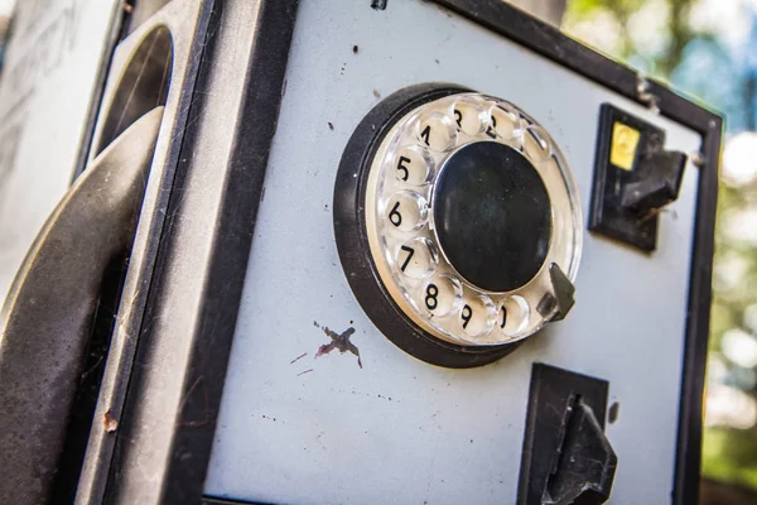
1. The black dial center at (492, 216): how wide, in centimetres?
4.5 cm.
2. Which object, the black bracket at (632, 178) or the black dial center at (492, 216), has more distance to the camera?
The black bracket.
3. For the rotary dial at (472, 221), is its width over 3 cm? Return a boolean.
True
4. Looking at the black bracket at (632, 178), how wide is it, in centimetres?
3.0 cm.
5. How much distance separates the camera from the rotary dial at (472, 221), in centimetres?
33.3 cm.
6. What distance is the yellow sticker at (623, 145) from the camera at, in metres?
0.396 m.
